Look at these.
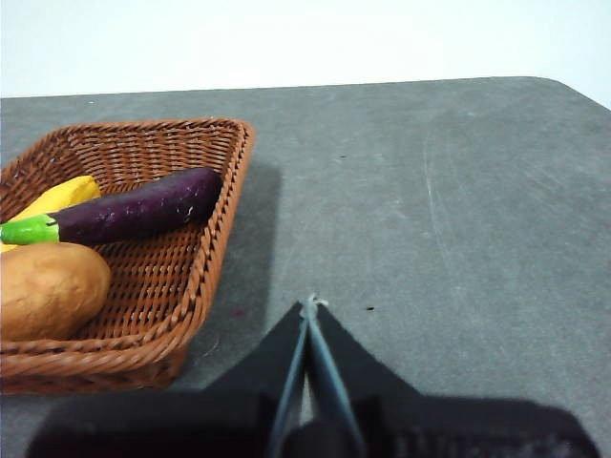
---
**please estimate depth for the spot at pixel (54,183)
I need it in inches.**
14.9 in

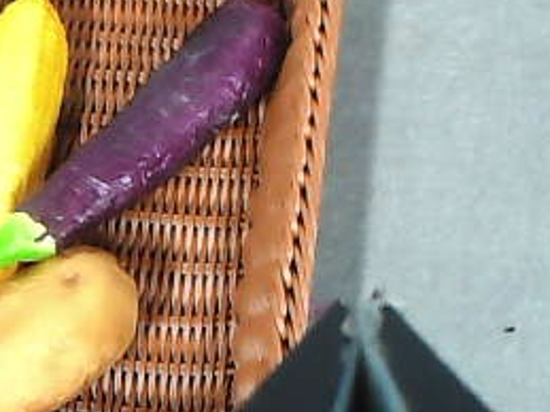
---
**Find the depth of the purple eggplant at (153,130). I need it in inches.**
16.0 in

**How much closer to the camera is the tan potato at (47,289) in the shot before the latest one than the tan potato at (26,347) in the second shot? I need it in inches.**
6.1 in

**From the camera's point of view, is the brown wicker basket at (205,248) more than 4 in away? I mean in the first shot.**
yes

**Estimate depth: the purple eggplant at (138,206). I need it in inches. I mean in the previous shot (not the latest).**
12.0 in

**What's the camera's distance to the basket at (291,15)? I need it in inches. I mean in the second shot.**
17.4 in

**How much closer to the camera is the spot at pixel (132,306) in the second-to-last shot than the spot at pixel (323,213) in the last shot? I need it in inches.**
6.8 in

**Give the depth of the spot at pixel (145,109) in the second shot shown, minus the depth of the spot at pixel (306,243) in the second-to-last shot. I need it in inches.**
2.2 in

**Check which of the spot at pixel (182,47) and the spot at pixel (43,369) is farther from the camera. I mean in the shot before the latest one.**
the spot at pixel (182,47)

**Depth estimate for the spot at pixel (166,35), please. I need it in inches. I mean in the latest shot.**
18.4 in

